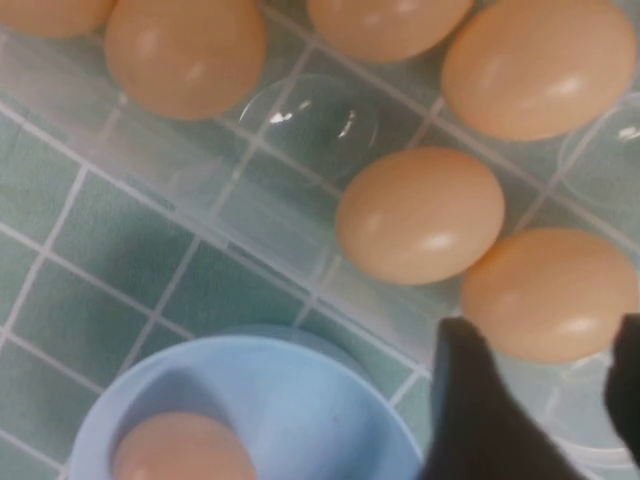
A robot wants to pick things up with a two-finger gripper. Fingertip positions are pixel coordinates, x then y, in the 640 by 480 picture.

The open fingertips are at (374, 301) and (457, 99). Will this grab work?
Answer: No

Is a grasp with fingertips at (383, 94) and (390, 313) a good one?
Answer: No

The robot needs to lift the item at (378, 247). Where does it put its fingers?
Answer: [[306, 199], [526, 210]]

